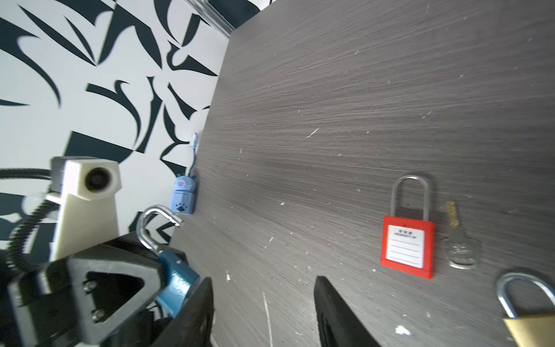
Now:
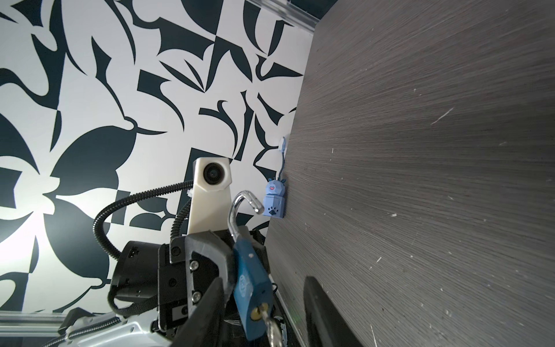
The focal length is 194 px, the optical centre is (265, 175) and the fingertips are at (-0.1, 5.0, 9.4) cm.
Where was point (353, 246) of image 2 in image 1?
[253, 232]
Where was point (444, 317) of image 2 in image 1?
[307, 271]
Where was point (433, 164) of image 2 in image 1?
[306, 166]
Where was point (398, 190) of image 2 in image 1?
[286, 185]
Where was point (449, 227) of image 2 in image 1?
[312, 209]
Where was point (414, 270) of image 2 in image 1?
[292, 242]
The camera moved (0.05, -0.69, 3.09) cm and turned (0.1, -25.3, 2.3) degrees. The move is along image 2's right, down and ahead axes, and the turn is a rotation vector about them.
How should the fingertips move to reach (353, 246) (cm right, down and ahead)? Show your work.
Same point in image 1: (253, 232)
Lens distortion: small
Without the rotation = (253, 232) rotated by (-0.1, 25.3, -2.3) degrees = (345, 235)
Shift in y = 235 - 246 = -11 px
Pixels from centre = 235 - 175 = 60 px
Depth = (focal length · move down - pixels from centre · move ahead) / shift = (194 · (-0.69) - 60 · 3.09) / (-11) = (-133.86 - 185.4) / (-11) = -319.26 / (-11) = 29.0 cm
Right of the camera ≈ 13.3 cm
Down from the camera ≈ 9.9 cm
Offset = (right, down, depth) - fingertips = (13.3, 9.9, 29.0) - (-0.1, 5.0, 9.4) = (13.4, 4.9, 19.6) cm
Between the fingers? no
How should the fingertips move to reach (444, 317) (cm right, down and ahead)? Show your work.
Same point in image 1: (307, 271)
Lens distortion: small
Without the rotation = (307, 271) rotated by (-0.1, 25.3, -2.3) degrees = (419, 290)
Shift in y = 290 - 317 = -27 px
Pixels from centre = 290 - 175 = 115 px
Depth = (focal length · move down - pixels from centre · move ahead) / shift = (194 · (-0.69) - 115 · 3.09) / (-27) = (-133.86 - 355.35) / (-27) = -489.21 / (-27) = 18.1 cm
Right of the camera ≈ 16.8 cm
Down from the camera ≈ 12.4 cm
Offset = (right, down, depth) - fingertips = (16.8, 12.4, 18.1) - (-0.1, 5.0, 9.4) = (16.9, 7.4, 8.7) cm
Between the fingers? no
